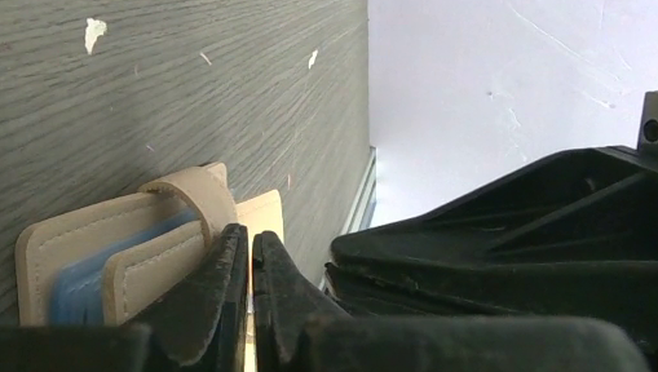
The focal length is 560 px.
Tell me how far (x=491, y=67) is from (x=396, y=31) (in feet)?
0.363

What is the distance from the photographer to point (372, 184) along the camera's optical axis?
2.254 feet

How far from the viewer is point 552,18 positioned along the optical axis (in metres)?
0.602

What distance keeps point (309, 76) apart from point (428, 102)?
1.123 ft

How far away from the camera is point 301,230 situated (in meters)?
0.337

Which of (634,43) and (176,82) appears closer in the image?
(176,82)

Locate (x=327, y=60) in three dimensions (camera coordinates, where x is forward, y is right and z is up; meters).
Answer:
(0.395, -0.002, 0.089)

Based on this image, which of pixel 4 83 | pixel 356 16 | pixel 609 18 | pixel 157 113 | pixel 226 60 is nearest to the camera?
pixel 4 83

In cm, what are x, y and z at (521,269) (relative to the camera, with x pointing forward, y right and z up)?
(12.8, 4.1, -1.8)

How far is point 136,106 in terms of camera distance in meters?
0.141

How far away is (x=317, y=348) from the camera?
3.5 centimetres

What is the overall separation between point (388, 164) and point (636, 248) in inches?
22.10

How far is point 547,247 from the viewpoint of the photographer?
14.6 centimetres

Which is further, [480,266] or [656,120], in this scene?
[656,120]

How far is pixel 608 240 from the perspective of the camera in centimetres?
14.5

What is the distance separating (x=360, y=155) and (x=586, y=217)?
1.407 ft

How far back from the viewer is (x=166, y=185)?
0.138 meters

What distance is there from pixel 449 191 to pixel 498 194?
0.541 m

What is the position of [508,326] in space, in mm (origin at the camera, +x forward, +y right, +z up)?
(36, 11, -9)

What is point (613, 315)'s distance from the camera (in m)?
0.119

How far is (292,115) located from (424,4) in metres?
0.370

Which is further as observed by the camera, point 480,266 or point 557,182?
point 557,182

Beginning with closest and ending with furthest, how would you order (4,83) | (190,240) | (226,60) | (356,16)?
(4,83), (190,240), (226,60), (356,16)
